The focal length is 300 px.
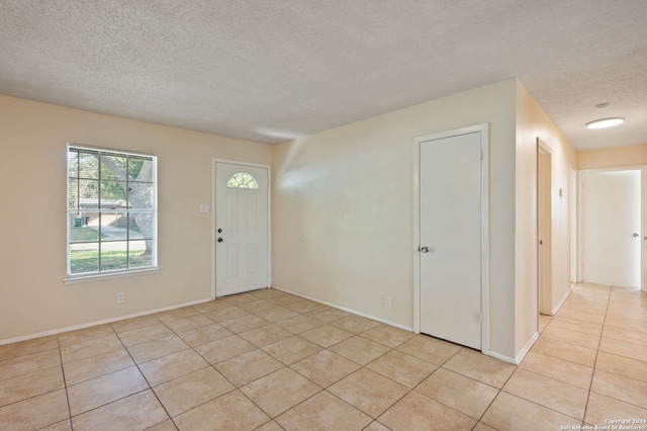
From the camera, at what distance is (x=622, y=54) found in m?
2.14

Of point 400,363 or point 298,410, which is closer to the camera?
point 298,410

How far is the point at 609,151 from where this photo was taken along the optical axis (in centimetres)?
512

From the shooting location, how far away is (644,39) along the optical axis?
1.97 m

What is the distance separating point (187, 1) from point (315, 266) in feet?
11.5

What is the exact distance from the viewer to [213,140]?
4527 mm

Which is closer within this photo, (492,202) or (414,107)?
(492,202)

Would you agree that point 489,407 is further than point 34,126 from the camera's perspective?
No

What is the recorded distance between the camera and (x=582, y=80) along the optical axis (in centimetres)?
257

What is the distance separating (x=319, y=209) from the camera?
4.43 m

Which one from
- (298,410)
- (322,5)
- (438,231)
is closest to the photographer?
(322,5)

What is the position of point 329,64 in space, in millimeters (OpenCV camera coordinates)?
(44, -1199, 2348)

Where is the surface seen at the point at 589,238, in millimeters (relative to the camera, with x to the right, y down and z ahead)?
(5020, 429, 5578)

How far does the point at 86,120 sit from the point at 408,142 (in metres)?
3.72

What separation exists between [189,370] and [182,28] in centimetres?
258

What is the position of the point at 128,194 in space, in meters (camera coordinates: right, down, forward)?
(-2.50, -0.27, 3.80)

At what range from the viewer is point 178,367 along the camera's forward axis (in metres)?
2.55

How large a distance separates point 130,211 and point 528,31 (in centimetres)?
437

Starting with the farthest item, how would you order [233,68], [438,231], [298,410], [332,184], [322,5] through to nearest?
[332,184]
[438,231]
[233,68]
[298,410]
[322,5]

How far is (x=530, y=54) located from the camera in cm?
217

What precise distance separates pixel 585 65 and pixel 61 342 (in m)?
5.38

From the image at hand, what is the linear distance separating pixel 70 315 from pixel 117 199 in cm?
140

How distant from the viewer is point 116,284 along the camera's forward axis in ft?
12.0
